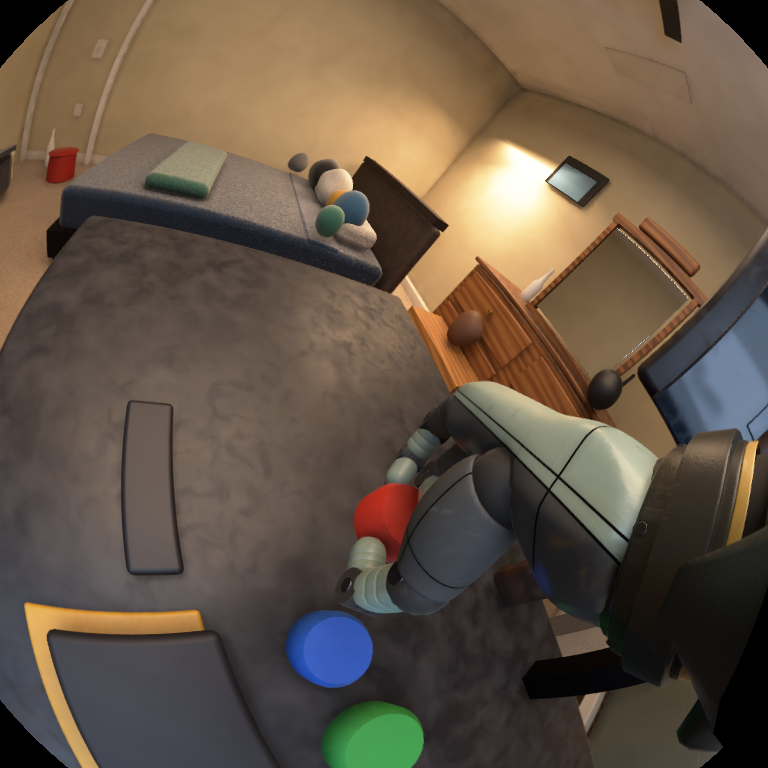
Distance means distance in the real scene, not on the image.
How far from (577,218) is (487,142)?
1460mm

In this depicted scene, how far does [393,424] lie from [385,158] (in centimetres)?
307.3

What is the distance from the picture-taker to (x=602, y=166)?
1.426 m

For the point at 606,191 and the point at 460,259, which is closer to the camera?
the point at 606,191

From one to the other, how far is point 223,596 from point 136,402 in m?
0.190

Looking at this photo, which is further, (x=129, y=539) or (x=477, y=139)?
(x=477, y=139)

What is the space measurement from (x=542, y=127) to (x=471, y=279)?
2.032 meters

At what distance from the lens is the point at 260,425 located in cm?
30.6

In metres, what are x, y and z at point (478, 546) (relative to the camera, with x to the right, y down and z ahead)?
(0.029, 0.050, 0.080)

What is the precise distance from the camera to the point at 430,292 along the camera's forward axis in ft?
9.036

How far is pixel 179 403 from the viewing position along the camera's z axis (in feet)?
0.844

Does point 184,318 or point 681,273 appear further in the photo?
point 681,273

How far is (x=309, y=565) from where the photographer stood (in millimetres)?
242

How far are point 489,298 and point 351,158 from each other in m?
2.124

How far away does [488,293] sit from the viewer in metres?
1.512

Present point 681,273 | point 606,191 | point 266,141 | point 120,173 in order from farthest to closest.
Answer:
1. point 266,141
2. point 606,191
3. point 120,173
4. point 681,273

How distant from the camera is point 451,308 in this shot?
67.09 inches

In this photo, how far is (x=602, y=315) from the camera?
3.495ft

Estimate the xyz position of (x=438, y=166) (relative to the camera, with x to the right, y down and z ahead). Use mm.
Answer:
(596, -2377, 2642)

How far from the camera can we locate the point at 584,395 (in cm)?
109.2

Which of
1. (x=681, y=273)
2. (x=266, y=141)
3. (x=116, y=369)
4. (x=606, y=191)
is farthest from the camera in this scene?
(x=266, y=141)

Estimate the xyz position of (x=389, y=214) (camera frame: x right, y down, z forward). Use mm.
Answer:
(39, -1195, 1884)

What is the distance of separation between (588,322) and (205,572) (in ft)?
4.880
